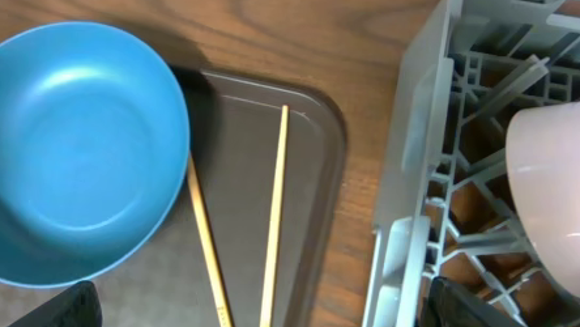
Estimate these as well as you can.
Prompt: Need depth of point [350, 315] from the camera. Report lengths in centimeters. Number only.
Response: 31.6

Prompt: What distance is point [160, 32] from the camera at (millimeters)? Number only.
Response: 375

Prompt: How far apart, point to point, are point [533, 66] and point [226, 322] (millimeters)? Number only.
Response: 267

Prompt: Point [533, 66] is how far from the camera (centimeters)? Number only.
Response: 26.8

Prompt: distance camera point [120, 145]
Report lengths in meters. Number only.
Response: 0.344

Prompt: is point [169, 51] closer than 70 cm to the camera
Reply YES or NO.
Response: YES

